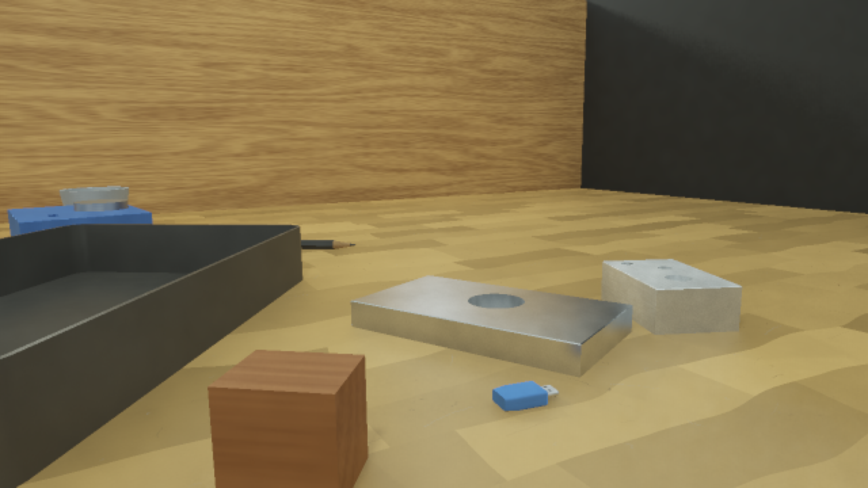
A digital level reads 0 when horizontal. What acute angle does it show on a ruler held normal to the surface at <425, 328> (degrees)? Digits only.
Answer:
0
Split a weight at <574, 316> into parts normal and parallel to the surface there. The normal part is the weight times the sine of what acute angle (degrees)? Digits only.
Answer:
90
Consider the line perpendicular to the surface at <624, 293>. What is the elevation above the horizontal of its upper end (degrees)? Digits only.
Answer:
0
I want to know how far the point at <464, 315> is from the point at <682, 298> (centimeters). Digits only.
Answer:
12.6
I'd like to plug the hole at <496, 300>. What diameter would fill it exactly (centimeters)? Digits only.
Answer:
3.4
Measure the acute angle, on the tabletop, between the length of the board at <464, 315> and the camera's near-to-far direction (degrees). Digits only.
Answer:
55
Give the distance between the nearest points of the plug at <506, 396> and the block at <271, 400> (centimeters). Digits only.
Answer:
6.3
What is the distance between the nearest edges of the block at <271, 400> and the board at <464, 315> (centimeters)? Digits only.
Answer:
11.1
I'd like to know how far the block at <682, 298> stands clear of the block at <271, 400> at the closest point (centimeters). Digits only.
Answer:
20.0
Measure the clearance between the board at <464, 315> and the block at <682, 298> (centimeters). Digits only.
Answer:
1.1
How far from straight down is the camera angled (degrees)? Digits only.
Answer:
80
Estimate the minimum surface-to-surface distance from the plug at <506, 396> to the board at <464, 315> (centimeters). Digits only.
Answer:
2.5
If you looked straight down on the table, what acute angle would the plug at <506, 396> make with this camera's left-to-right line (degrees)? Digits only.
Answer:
21
